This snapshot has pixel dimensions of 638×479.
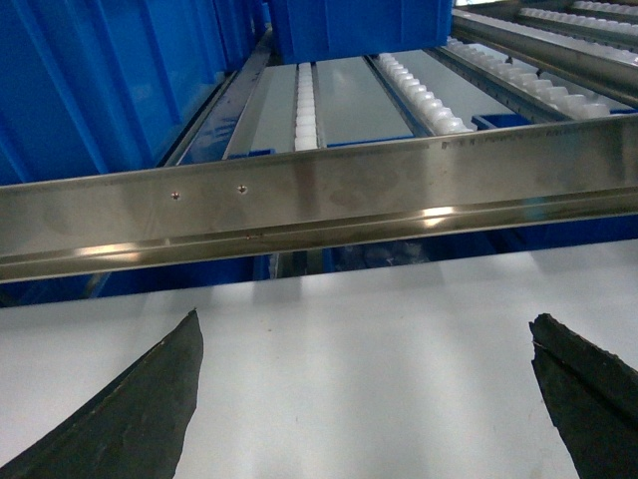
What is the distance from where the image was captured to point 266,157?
30.6cm

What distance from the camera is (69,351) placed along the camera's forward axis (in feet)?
1.36

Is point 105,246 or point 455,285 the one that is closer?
point 105,246

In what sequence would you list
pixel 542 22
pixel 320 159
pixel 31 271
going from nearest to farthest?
pixel 320 159 → pixel 31 271 → pixel 542 22

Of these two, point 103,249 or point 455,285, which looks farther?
point 455,285

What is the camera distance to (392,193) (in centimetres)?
34.0

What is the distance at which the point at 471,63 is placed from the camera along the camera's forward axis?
673 millimetres

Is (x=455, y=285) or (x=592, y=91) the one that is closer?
(x=455, y=285)

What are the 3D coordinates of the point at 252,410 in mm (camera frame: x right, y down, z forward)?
(-65, 140, 349)

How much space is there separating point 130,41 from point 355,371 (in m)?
0.35

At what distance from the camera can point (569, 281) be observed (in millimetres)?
424

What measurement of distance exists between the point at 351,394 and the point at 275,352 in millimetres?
84

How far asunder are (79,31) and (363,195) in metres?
0.23

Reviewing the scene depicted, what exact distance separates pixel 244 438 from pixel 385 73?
0.58 m

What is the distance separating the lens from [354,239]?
0.37m

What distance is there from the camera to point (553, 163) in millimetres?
333

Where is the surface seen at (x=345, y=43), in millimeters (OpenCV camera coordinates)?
(33, -377, 735)

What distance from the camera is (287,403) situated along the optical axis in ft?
1.15

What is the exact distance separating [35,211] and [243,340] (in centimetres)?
21.1

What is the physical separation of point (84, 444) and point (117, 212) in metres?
0.31

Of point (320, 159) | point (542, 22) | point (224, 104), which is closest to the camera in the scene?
point (320, 159)

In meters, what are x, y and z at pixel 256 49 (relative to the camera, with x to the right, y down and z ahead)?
(-0.135, -0.382, 0.768)

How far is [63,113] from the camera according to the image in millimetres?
293
